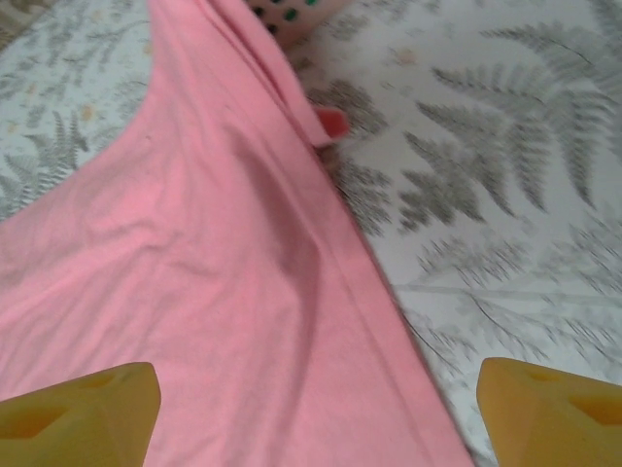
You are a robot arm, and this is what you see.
Vertical direction in the photo, the pink cloth at (x=201, y=253) to the basket at (x=290, y=19): up.
Compared with the basket at (x=290, y=19), the jaws are further to the right in the image.
In order to be centred horizontally, the pink cloth at (x=201, y=253) would have to be shifted to the right.
